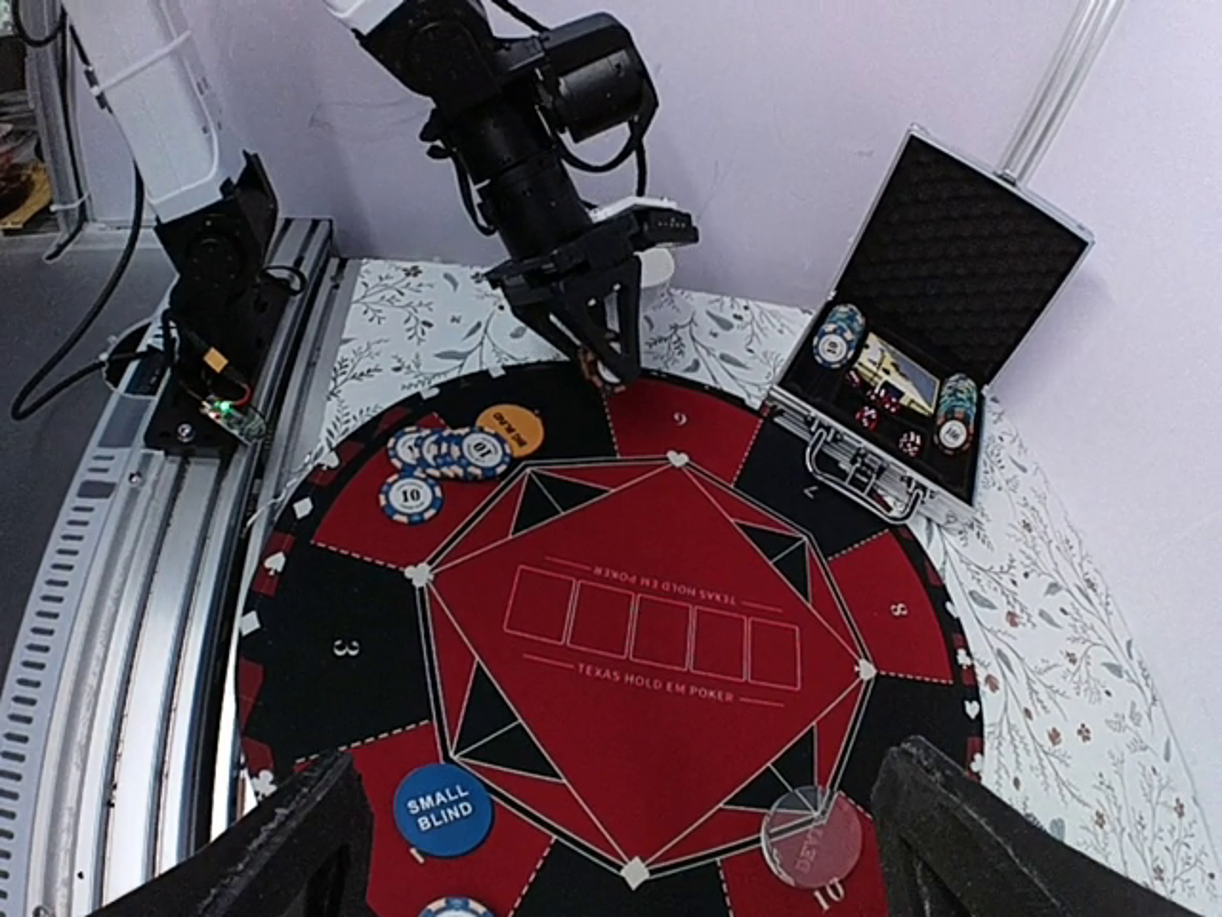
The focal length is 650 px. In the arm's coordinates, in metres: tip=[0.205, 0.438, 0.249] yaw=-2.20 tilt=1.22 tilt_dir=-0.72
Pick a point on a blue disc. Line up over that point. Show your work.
Blue disc: at (443, 807)
Where the gripper would land: (504, 898)
Error right in the picture ≈ -0.033 m
Error up in the picture ≈ 0.043 m
Picture right, in the arm's axes = (cos(yaw), sin(yaw)) = (cos(-2.20), sin(-2.20)) = (-0.589, -0.808)
Picture up, in the arm's axes = (-sin(yaw), cos(yaw)) = (0.808, -0.589)
Move = error right * picture right + error up * picture up = -0.033 * (-0.589, -0.808) + 0.043 * (0.808, -0.589) = (0.054, 0.001) m
Goal = tip + move = (0.205, 0.438) + (0.054, 0.001) = (0.259, 0.439) m
Distance to move = sqrt(0.054^2 + 0.001^2) = 0.054 m
Lined up before the move (within 0.02 m)? 0.054 >= 0.02, so no
